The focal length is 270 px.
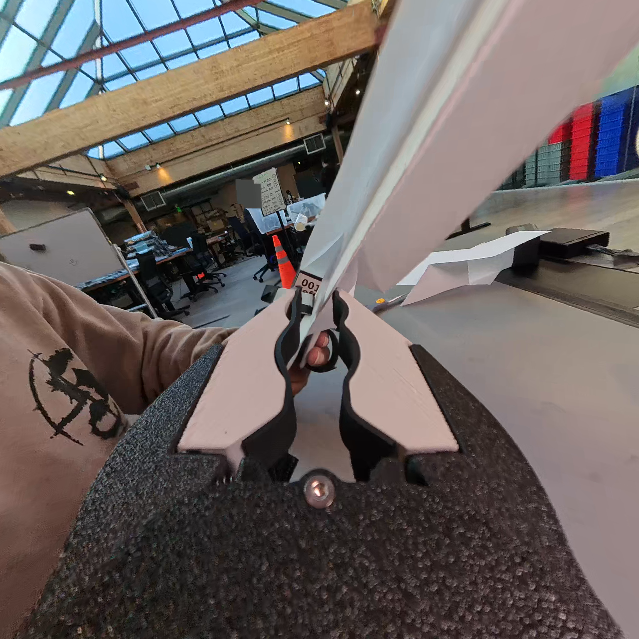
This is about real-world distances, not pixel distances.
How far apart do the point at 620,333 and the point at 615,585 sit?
0.252m

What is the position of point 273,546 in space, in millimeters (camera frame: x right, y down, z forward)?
(-8, 38, 45)

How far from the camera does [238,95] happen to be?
4.552 metres

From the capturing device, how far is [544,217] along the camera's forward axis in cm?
285.0

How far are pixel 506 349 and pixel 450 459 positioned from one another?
31.8 centimetres

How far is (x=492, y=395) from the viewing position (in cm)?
26.6

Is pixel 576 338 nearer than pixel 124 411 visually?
Yes

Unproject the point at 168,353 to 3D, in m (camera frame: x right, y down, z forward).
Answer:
(-0.215, 0.049, 0.382)

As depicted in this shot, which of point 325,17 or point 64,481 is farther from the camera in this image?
point 325,17

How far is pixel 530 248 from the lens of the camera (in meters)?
0.465

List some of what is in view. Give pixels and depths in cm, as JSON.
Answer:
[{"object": "black box", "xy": [570, 238], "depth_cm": 46.6}, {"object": "grey table", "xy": [519, 397], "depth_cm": 25.5}]

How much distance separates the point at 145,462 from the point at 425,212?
11.1 cm

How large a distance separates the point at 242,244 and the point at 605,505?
4768 mm

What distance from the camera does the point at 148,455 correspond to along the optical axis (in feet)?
0.201

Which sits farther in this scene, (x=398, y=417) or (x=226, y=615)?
(x=398, y=417)

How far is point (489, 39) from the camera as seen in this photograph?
54 mm

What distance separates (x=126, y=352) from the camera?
14.79 inches

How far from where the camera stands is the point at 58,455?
0.251m
